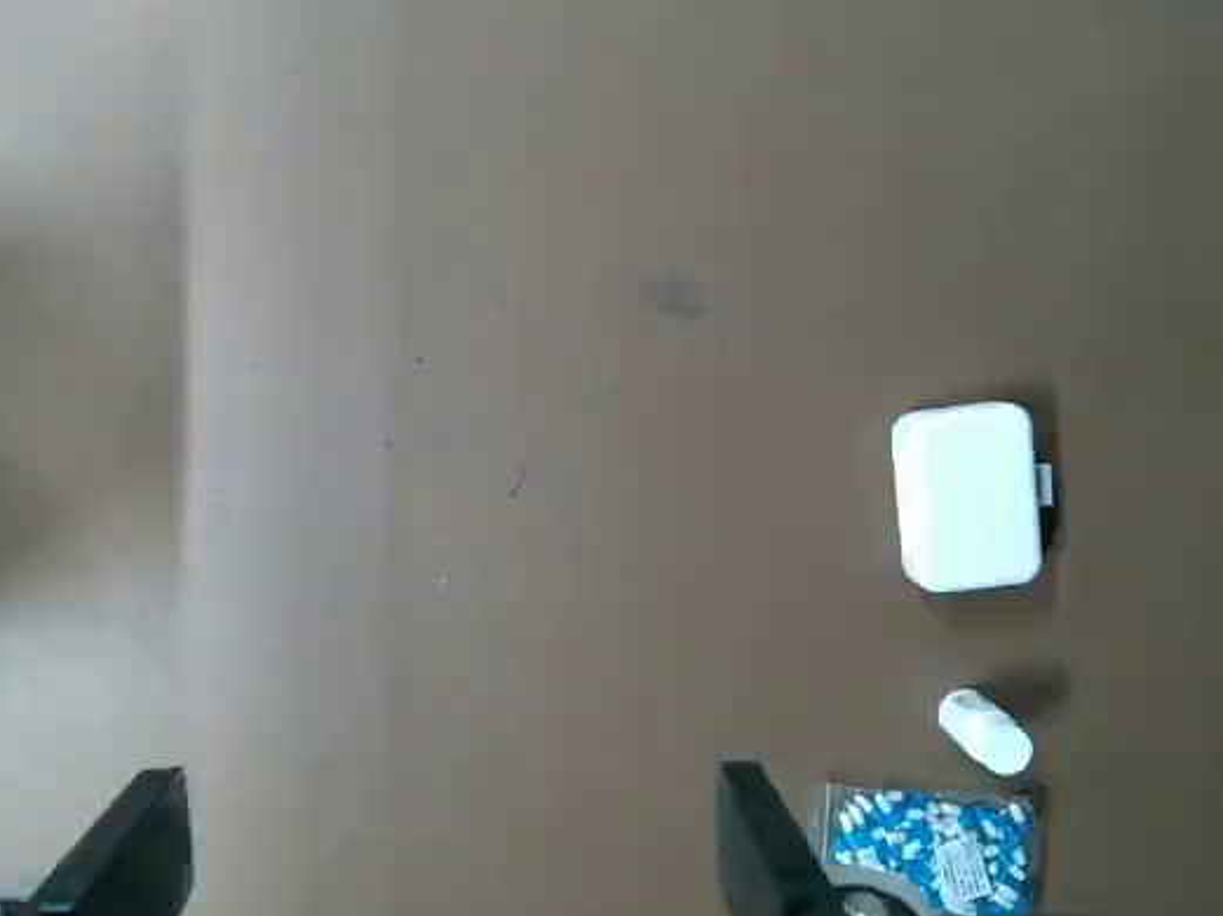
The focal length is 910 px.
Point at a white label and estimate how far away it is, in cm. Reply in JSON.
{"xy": [958, 860], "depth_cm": 57.4}
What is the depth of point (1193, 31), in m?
0.529
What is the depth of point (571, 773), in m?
0.589
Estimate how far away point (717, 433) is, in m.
0.563
